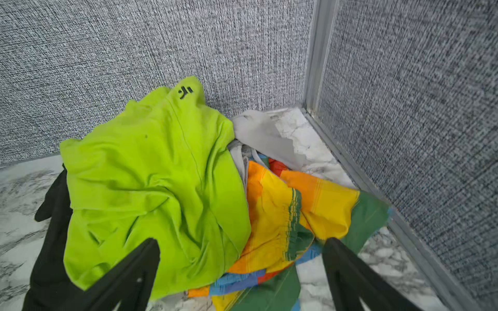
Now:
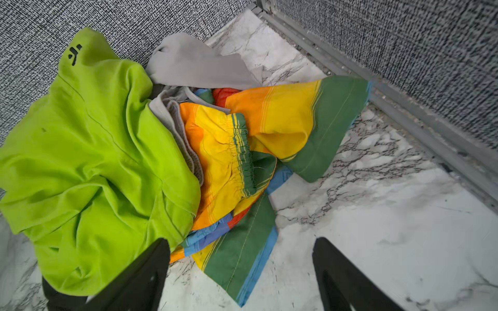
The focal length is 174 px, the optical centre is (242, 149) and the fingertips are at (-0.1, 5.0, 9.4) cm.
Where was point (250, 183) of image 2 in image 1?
[293, 250]
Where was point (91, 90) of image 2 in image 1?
[196, 126]
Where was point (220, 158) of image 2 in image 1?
[272, 218]
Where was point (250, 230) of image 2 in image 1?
[277, 292]
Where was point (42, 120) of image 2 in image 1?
[148, 129]
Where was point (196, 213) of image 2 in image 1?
[239, 257]
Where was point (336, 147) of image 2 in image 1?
[360, 247]
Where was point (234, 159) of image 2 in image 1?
[285, 224]
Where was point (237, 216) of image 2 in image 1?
[269, 275]
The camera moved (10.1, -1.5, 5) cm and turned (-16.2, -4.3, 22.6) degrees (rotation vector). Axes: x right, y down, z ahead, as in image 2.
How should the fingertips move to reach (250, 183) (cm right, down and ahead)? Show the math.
In image 1: (293, 250)
Lens distortion: small
Without the rotation = (293, 250) rotated by (16.2, 4.3, -22.6) degrees = (325, 168)
Disparity in x = 325 - 250 = 75 px
Pixels from centre = 325 - 242 = 83 px
Depth = (focal length * move right - pixels from centre * move ahead) / disparity = (174 * 10.1 - 83 * 5) / 75 = (1757.4 - 415) / 75 = 1342.4 / 75 = 17.9 cm
Right of the camera: about 0.9 cm
Down from the camera: about 3.3 cm
From the fingertips = (right, down, depth) - fingertips = (0.9, 3.3, 17.9) - (-0.1, 5.0, 9.4) = (1.0, -1.7, 8.5) cm
Is that point where the fingertips would close? no
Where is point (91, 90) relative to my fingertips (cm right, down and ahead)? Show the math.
In image 1: (196, 126)
Lens distortion: small
Without the rotation = (196, 126) rotated by (16.2, 4.3, -22.6) degrees = (192, 93)
Disparity in x = 192 - 91 = 101 px
Pixels from centre = 192 - 242 = -50 px
Depth = (focal length * move right - pixels from centre * move ahead) / disparity = (174 * 10.1 - (-50) * 5) / 101 = (1757.4 - (-250)) / 101 = 2007.4 / 101 = 19.9 cm
Right of the camera: about -17.2 cm
Down from the camera: about -6.3 cm
From the fingertips = (right, down, depth) - fingertips = (-17.2, -6.3, 19.9) - (-0.1, 5.0, 9.4) = (-17.1, -11.3, 10.5) cm
Is that point where the fingertips would close? no
